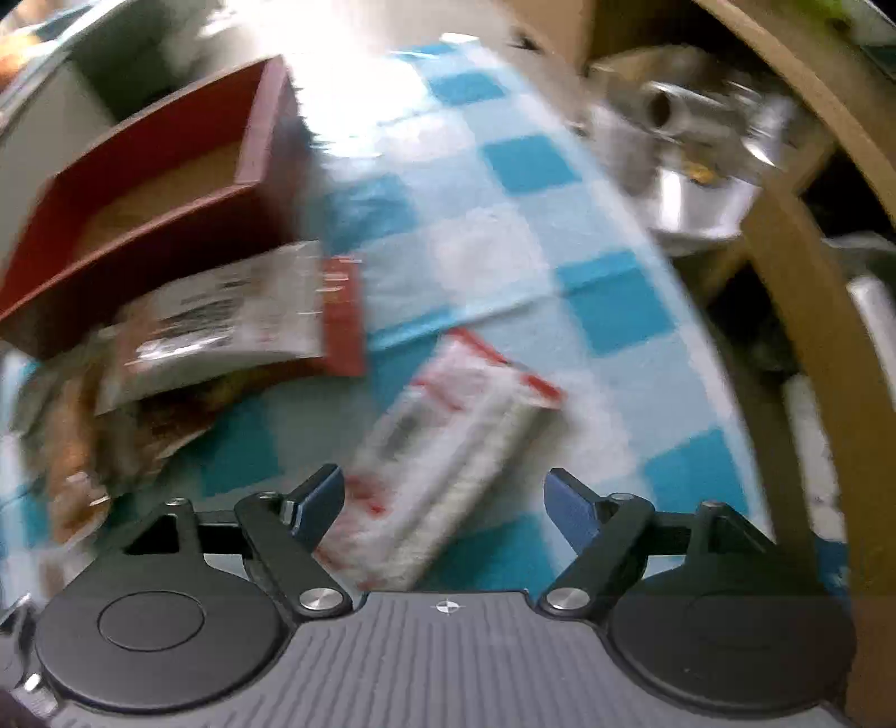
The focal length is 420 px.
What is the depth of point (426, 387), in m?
0.196
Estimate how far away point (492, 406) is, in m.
0.186
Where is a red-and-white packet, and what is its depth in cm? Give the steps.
Location: (448, 464)
Edge pixels: (375, 423), (476, 503)
Apparent size = √((476 − 375)² + (503 − 423)²) = 129 px
Real size ≈ 6.0 cm
Depth = focal length × real size ÷ apparent size = 420 × 6.0 ÷ 129 = 19.5 cm
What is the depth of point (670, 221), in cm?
31.7
